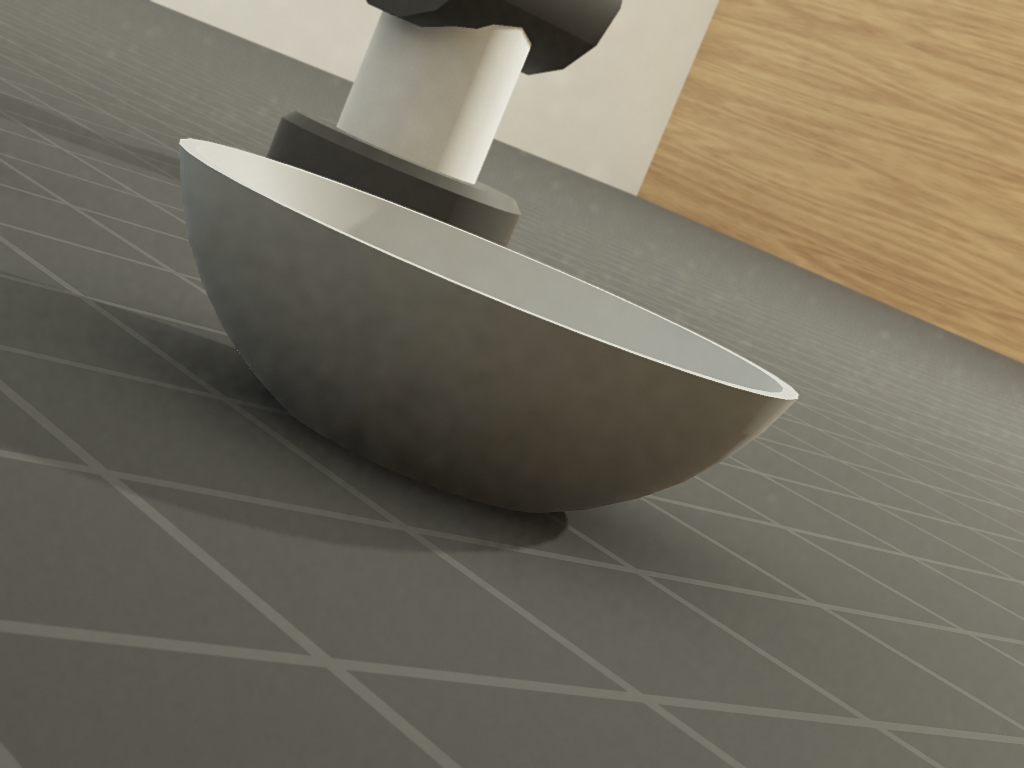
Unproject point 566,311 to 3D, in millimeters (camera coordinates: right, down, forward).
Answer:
(11, -15, 396)

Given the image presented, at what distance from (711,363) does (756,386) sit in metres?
0.020

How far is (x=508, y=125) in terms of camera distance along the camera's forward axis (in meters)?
4.419

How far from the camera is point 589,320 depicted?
394 millimetres

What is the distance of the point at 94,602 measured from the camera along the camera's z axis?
0.645 feet

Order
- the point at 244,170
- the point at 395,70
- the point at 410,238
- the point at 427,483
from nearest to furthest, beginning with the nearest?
the point at 427,483 → the point at 244,170 → the point at 410,238 → the point at 395,70

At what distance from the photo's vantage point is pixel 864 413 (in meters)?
0.867

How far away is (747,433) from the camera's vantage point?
0.321 m

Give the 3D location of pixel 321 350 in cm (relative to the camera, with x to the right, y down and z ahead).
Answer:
(-3.0, -0.5, 30.0)

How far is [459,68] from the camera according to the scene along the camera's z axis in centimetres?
67.0

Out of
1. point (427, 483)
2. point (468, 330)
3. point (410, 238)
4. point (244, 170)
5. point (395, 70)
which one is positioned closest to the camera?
point (468, 330)

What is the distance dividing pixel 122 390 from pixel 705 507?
16.2cm

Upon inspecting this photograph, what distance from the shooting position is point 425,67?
2.196 feet

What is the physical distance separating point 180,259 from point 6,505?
25.0 centimetres

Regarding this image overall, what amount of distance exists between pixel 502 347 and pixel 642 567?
0.060m

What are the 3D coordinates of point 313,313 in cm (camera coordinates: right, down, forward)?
(-3.1, -1.1, 29.7)

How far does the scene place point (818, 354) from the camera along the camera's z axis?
1180 mm

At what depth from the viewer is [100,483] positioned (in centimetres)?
24.1

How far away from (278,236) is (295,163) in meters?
0.379

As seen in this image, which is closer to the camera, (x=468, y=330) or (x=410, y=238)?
(x=468, y=330)

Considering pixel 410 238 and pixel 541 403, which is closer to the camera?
pixel 541 403

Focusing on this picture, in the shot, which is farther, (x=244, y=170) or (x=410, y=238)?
(x=410, y=238)
